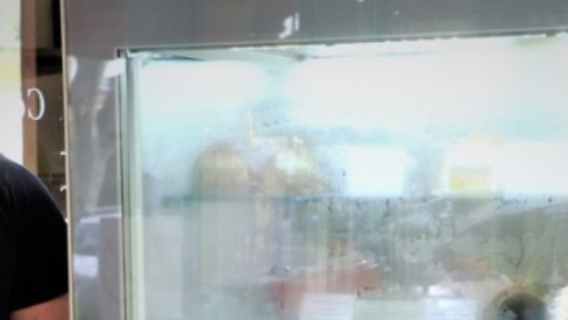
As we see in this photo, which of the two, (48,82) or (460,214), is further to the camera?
(48,82)

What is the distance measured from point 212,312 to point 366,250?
30 cm

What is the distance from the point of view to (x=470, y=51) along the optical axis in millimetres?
1401

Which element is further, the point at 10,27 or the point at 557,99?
the point at 10,27

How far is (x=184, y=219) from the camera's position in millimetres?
1707

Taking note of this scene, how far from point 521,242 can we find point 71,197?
71cm

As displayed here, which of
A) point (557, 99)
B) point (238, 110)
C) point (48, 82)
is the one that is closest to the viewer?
point (557, 99)

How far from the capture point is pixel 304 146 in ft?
5.13

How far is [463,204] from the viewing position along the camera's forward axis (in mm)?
1413

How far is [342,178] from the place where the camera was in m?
1.54

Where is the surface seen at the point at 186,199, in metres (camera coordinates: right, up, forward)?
(-0.15, -0.06, 1.70)

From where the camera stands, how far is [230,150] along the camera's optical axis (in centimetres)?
165

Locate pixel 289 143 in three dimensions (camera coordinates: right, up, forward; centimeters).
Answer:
(1, 2, 158)

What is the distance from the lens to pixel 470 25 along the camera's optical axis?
1.38 metres

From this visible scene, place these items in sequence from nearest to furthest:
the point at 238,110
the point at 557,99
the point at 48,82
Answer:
1. the point at 557,99
2. the point at 238,110
3. the point at 48,82

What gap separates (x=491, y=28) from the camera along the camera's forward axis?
1359 mm

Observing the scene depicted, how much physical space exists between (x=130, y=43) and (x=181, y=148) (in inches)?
7.1

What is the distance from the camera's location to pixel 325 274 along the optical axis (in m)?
1.57

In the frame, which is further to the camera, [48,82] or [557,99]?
[48,82]

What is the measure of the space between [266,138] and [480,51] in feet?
1.20

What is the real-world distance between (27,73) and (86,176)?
0.37m

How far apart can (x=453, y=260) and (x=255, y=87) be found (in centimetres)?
40

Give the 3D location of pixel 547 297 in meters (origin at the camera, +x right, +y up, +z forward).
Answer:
(0.33, -0.17, 1.33)
